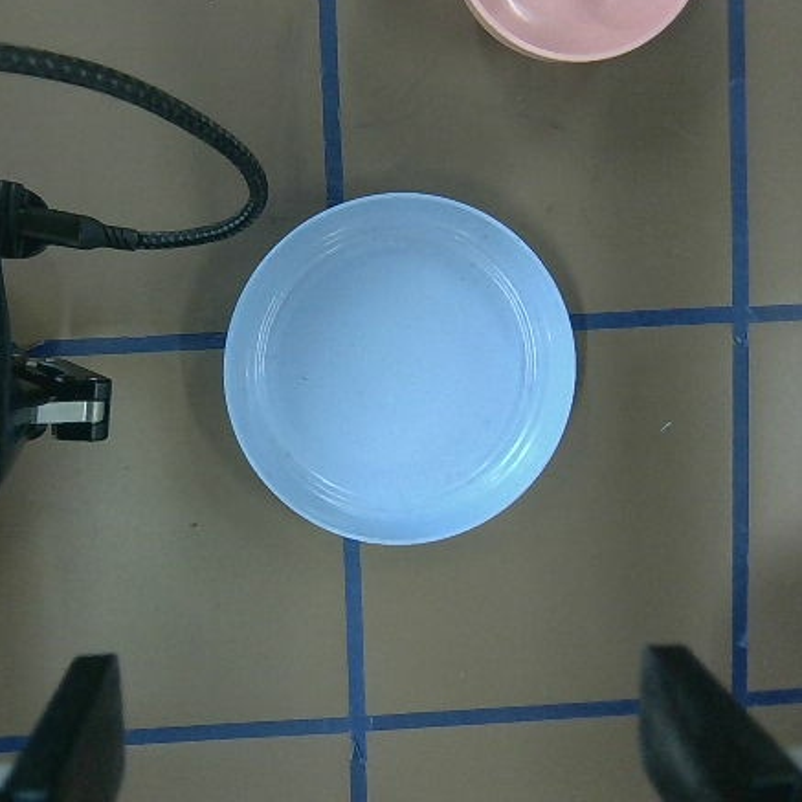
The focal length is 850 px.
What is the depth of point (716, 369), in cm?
51.1
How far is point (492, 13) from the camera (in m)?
0.47
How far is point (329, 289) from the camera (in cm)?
49.3
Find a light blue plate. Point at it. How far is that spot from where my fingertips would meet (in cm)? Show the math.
Where the fingertips would meet: at (374, 668), depth ≈ 16.0 cm
Light blue plate: at (401, 371), depth ≈ 50.0 cm
Ahead = object depth − fingertip depth = 50.0 − 16.0 = 34.0 cm
Right of the fingertips ≈ 4.0 cm
Down from the fingertips ≈ -5.2 cm
Total distance = √(ahead² + right² + down²) = √(34.0² + 4.0² + (-5.2)²) = 34.6 cm
